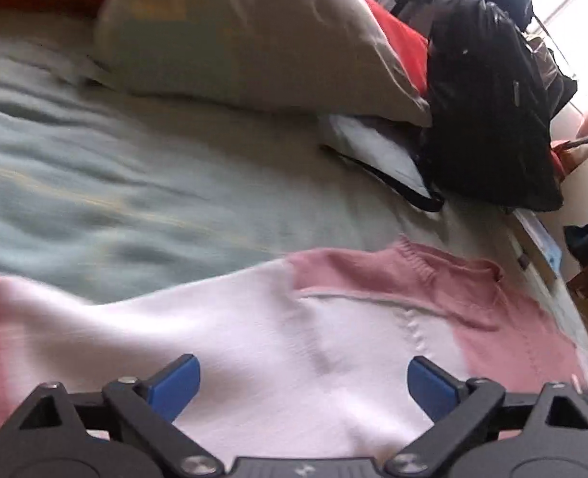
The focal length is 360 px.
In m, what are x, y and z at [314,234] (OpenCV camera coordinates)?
(0.017, -0.004, 0.304)

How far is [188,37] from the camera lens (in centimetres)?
30.5

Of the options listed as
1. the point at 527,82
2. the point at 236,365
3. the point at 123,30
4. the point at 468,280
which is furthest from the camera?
the point at 527,82

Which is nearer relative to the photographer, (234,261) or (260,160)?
(234,261)

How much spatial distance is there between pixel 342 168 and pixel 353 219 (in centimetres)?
8.1

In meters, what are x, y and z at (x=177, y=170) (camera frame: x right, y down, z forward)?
(-0.091, -0.055, 0.267)

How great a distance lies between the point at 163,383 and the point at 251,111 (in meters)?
0.338

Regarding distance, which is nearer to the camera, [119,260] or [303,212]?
[119,260]

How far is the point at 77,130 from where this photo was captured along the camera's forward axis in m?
0.235

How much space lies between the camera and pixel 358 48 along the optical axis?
1.290 ft

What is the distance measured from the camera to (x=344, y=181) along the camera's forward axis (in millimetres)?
389

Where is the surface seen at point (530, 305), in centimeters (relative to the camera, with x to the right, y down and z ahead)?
(35.5, 9.1, 44.7)

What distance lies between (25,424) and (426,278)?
1.082ft

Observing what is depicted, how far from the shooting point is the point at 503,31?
45.8cm

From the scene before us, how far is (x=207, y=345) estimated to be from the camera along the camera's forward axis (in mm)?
182

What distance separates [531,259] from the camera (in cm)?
65.5

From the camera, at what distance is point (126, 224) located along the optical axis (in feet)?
0.697

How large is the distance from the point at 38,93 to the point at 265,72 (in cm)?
23.0

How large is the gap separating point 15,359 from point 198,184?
184 millimetres

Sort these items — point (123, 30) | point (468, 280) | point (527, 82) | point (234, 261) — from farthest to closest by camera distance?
point (527, 82) → point (468, 280) → point (123, 30) → point (234, 261)

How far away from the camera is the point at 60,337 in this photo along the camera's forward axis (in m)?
0.140

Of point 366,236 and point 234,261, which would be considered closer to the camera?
point 234,261

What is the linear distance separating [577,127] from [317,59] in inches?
83.22
